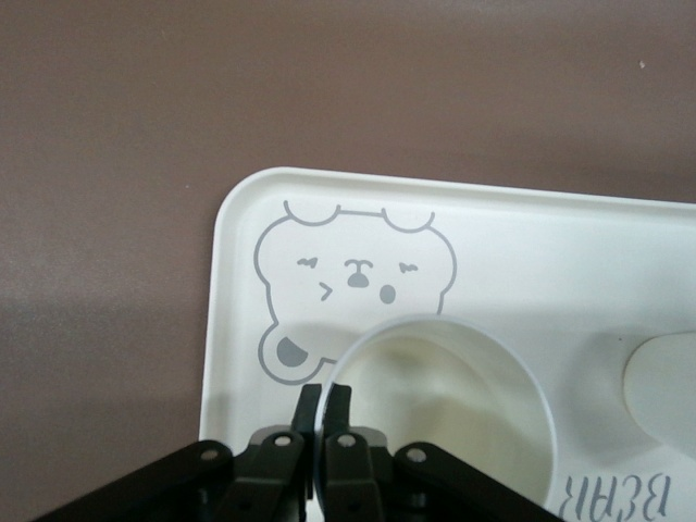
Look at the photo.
Q: Let me know the depth of pixel (39, 384). In centimeters, please. Number only.
A: 18.9
Q: the tray at (234, 283) further than 10cm from cam
A: Yes
Q: Say the depth of pixel (418, 78). In centimeters, please. Number only.
A: 23.2
Q: Depth to pixel (174, 491), please. In centimeters, please. Number only.
A: 9.8
Q: Give an estimate of the distance between the tray at (234, 283) and pixel (336, 219). In centimeters, please. Number only.
A: 5.9
Q: Estimate how far pixel (529, 274) lies from pixel (278, 480) in the physical scene. In centimeters, please. Number only.
A: 17.8
